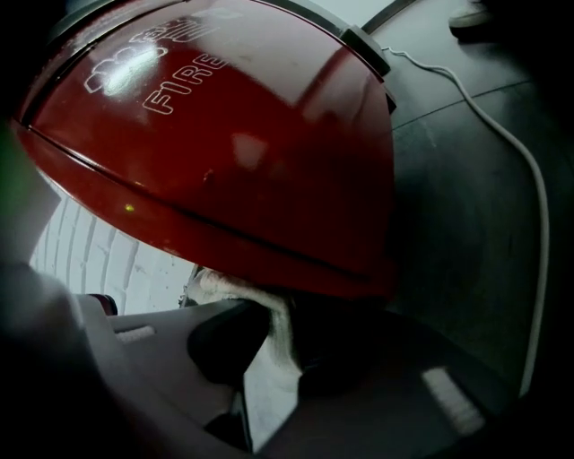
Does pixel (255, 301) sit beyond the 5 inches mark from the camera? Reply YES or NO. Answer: NO
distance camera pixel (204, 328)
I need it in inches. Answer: around 1.9 inches
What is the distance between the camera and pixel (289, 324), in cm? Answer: around 8.0 centimeters
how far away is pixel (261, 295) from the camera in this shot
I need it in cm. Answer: around 8.5 centimeters
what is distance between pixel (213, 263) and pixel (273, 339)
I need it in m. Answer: around 0.073 meters
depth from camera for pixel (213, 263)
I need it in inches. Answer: around 3.1 inches
